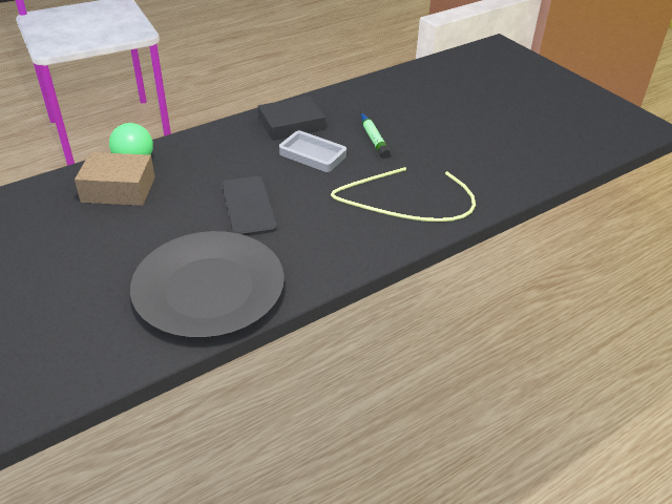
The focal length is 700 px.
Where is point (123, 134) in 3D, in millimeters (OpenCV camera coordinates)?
(-347, -191, 1140)

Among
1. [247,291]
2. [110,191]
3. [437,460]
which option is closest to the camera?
[247,291]

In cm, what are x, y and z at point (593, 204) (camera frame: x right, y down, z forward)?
(94.7, -17.5, 256.8)

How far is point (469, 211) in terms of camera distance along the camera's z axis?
110.6 centimetres

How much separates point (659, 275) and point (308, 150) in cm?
155.2

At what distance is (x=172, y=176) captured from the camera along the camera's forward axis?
3.832 feet

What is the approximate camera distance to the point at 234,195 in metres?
1.12

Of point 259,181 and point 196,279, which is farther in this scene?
point 259,181

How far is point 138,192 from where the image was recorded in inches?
42.93

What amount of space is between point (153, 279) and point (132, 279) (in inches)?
1.11

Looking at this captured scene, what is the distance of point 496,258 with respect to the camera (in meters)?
2.33

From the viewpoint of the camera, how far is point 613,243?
2405 mm

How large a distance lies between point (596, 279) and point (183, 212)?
1.60 meters

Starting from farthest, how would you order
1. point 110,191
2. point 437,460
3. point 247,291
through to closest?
point 437,460, point 110,191, point 247,291

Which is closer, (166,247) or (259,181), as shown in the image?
(166,247)

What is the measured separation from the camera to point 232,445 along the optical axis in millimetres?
1777

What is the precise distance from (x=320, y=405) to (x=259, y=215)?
923 millimetres

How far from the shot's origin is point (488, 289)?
2222mm

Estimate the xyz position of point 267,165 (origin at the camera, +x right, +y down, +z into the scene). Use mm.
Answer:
(-118, -149, 1199)

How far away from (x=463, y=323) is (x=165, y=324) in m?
1.36

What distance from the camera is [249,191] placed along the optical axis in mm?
1128

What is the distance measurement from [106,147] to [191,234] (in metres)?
1.92

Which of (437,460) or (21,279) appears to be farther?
(437,460)
